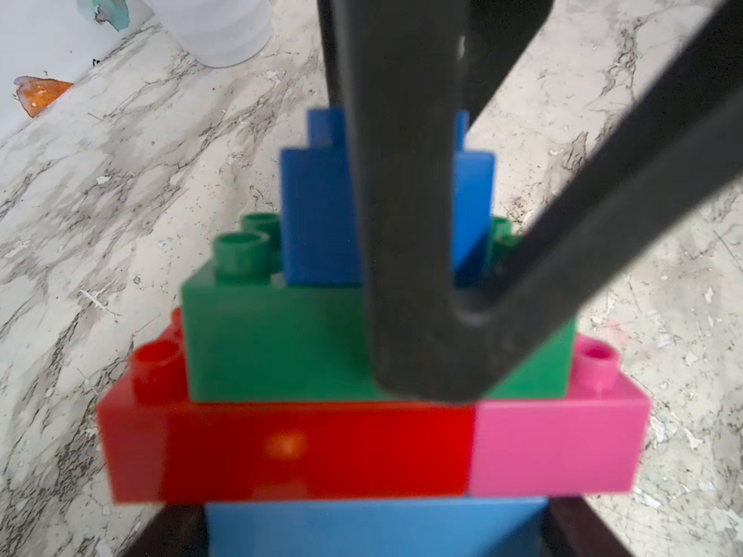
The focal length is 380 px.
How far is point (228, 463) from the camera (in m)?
0.059
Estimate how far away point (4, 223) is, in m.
0.339
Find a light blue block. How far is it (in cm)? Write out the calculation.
Position in the image: (451, 534)
Edge pixels: (208, 534), (539, 534)
Apparent span = 539 - 208 = 331 px
Real span ≈ 5.5 cm
Depth = focal length · real span / apparent span = 380 · 5.5 / 331 = 6.3 cm
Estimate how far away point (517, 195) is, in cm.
28.1
